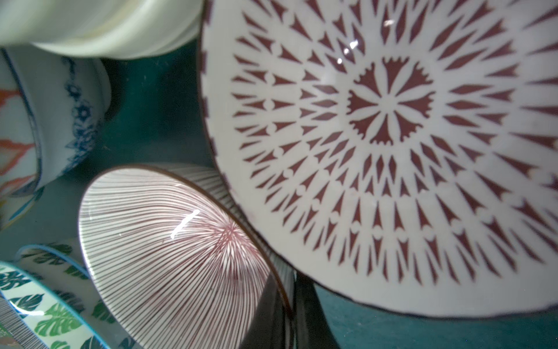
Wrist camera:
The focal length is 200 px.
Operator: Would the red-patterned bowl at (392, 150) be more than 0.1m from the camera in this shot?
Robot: Nope.
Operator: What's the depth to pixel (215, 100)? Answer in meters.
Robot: ~0.063m.
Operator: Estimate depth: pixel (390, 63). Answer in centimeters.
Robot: ~7.7cm.
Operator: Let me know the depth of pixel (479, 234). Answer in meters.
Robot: ~0.064m.
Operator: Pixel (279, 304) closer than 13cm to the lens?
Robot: Yep.
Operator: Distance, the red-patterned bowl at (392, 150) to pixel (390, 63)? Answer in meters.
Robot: ~0.033m.
